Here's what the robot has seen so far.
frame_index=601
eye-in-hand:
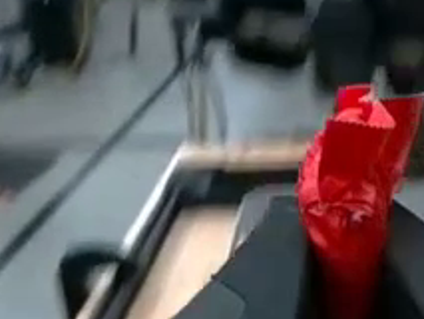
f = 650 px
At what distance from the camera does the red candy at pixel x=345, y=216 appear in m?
roughly 0.09 m

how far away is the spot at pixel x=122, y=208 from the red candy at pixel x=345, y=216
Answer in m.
roughly 2.54 m

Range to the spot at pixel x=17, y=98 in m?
roughly 4.05 m

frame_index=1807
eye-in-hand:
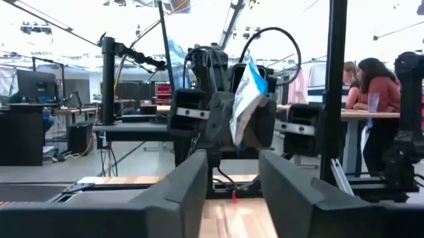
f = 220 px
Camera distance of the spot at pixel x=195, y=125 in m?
roughly 0.28 m

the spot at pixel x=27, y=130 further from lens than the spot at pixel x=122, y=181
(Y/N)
Y

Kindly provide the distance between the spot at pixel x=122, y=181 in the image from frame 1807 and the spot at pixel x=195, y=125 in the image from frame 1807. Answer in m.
roughly 0.51 m

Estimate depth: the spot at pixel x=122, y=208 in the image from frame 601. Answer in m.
roughly 2.59 m

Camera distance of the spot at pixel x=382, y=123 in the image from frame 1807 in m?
roughly 2.09 m

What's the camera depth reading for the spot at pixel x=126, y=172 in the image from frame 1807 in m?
roughly 3.06 m

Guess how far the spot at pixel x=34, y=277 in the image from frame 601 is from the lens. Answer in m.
roughly 2.21 m

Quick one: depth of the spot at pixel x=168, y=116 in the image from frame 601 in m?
roughly 3.44 m

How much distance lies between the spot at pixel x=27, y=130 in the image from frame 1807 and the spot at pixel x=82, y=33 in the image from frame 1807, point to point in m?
roughly 2.08 m

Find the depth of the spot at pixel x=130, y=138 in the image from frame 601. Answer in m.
roughly 3.24 m

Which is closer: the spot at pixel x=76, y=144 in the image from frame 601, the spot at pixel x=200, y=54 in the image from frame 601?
the spot at pixel x=200, y=54 in the image from frame 601

